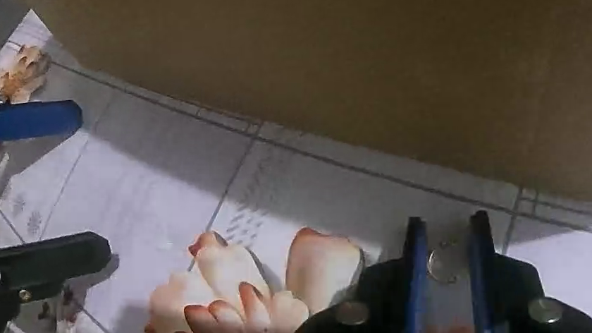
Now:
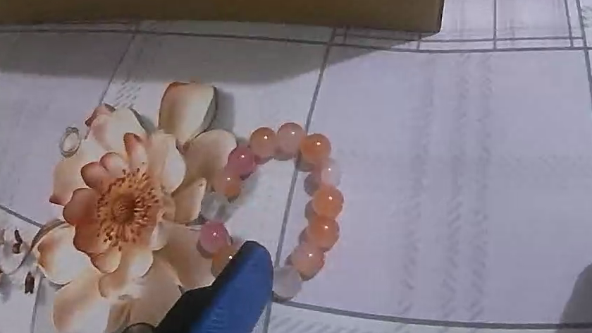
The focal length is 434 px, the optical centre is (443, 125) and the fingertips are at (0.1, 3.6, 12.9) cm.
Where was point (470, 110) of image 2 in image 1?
out of view
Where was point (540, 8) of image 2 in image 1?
out of view
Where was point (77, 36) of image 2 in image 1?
[182, 120]
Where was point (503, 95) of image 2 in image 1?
out of view
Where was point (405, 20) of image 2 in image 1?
out of view
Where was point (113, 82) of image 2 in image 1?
[226, 203]
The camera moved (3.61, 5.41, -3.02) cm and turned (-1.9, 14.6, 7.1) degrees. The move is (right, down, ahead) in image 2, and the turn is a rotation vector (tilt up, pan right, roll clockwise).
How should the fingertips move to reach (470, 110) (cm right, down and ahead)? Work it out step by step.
Match in image 1: out of view, so can't triangulate
Depth ≈ 14.9 cm
Right of the camera = (x - centre x) · depth / focal length = (470 - 443) · 14.9 / 434 = 0.9 cm
Down from the camera = (y - centre y) · depth / focal length = (110 - 125) · 14.9 / 434 = -0.5 cm
Offset = (right, down, depth) - fingertips = (0.9, -0.5, 14.9) - (0.1, 3.6, 12.9) = (0.8, -4.1, 2.0) cm
If I closed now, would that point be between the fingertips? no
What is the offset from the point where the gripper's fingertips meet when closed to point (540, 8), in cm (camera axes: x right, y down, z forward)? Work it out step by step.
Match in image 1: out of view, so can't triangulate
Depth ≈ 17.0 cm
Right of the camera ≈ 3.9 cm
Down from the camera ≈ -4.8 cm
Offset = (right, down, depth) - fingertips = (3.9, -4.8, 17.0) - (0.1, 3.6, 12.9) = (3.8, -8.4, 4.1) cm
If I closed now, would that point be between the fingertips? no
